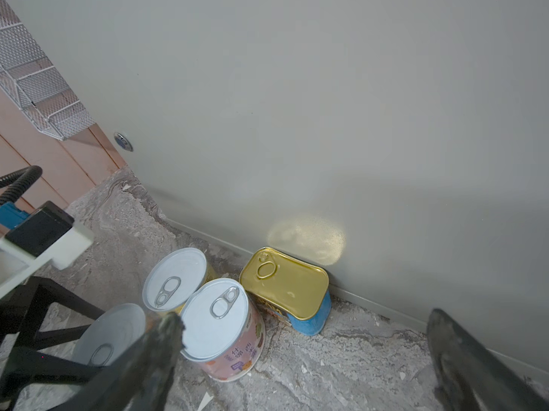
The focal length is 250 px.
Q1. Say the depth of the gold-topped tin seen at 283,280. Answer in cm. Just the number.
A1. 28

Q2. How far does the small pink can seen at 220,315 extend at its longest? Answer in cm. Just the number.
A2. 9

Q3. i need the depth for the small pink can seen at 220,315
Answer in cm. Just the number.
A3. 25

Q4. What's the straight distance from the gold-topped tin seen at 283,280 over to the small pink can seen at 220,315? Answer in cm. Just the number.
A4. 7

